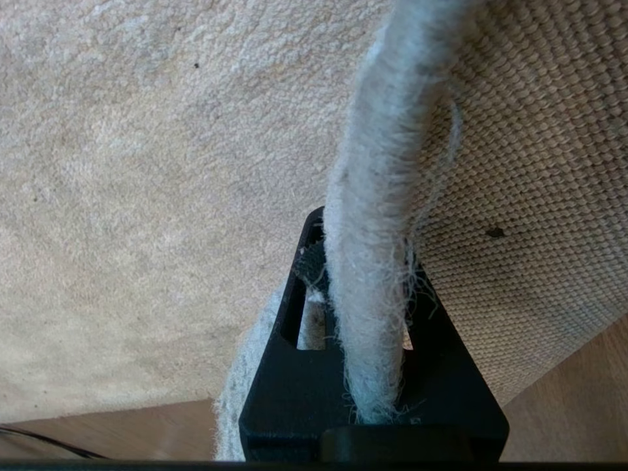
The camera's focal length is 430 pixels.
whether the spot at (137, 266) is farther from the viewer than the spot at (610, 77)
True or false? Answer: True.
Tell me the distance from the camera to the spot at (593, 370). Answer: 0.376 meters.
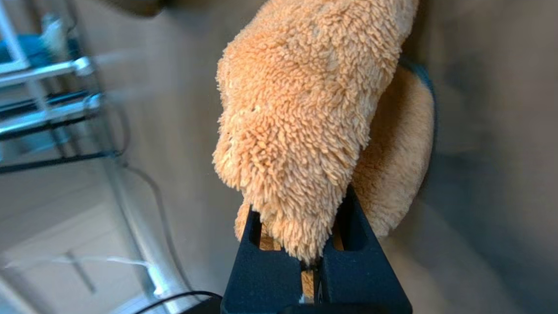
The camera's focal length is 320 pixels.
whether the spot at (418, 201) is farther from the viewer than the spot at (96, 199)
True or false? Answer: False.
Tell me the distance from the camera to the spot at (89, 228). Answer: 2.078 meters.
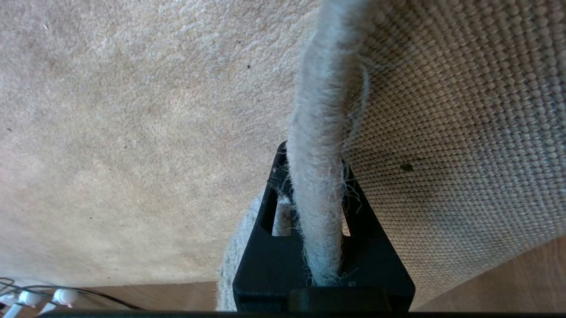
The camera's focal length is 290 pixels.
whether the spot at (30, 175) is farther from the viewer than the spot at (2, 28)
True or false? Answer: True.
Tell me the distance from the camera to the spot at (179, 220). Answer: 0.379 meters.
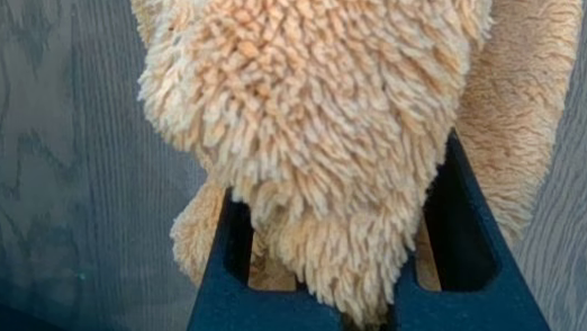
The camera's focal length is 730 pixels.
Tell me the distance from the camera to the spot at (551, 262). Answer: 0.527 meters.
